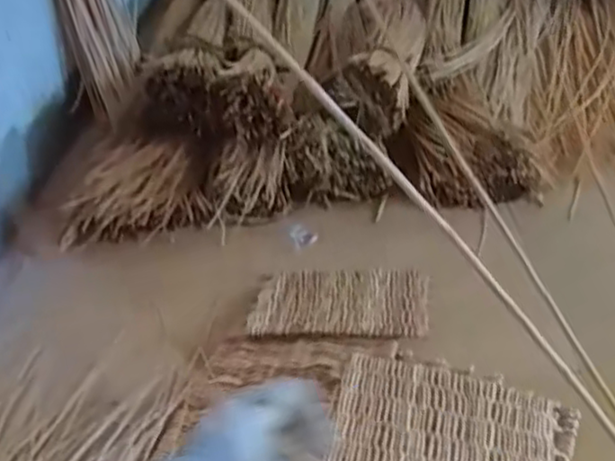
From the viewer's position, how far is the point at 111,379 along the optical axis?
1264 mm

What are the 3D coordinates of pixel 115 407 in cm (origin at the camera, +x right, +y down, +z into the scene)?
(-32.6, 30.0, 121.0)

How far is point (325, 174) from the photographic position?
1635mm

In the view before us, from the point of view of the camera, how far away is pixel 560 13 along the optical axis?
242.8 cm

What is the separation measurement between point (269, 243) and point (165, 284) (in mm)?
257

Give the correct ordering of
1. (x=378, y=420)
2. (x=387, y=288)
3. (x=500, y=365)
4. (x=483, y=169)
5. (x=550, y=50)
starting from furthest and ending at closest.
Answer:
(x=550, y=50) > (x=483, y=169) > (x=387, y=288) > (x=500, y=365) > (x=378, y=420)

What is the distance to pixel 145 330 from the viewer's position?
138.8 centimetres

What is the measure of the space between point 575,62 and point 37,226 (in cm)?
162.1

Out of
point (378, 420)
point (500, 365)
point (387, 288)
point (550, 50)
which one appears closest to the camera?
point (378, 420)

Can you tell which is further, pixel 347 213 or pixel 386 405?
pixel 347 213

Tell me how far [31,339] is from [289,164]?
2.219 ft

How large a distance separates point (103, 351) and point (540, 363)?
2.619 feet

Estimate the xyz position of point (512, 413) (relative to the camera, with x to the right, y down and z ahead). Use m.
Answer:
(0.312, 0.277, 1.071)

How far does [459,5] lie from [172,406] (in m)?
1.90

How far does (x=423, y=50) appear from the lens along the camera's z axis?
6.007 ft

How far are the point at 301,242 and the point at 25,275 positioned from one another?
58.8 cm

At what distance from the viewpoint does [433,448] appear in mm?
1019

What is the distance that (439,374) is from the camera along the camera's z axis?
1.14 m

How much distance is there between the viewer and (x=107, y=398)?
1.24 metres

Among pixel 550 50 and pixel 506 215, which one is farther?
pixel 550 50

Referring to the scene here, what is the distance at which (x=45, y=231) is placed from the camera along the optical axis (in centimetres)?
157.8

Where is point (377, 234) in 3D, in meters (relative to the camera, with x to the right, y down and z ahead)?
(0.160, 0.007, 1.597)

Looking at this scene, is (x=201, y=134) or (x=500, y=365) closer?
(x=500, y=365)
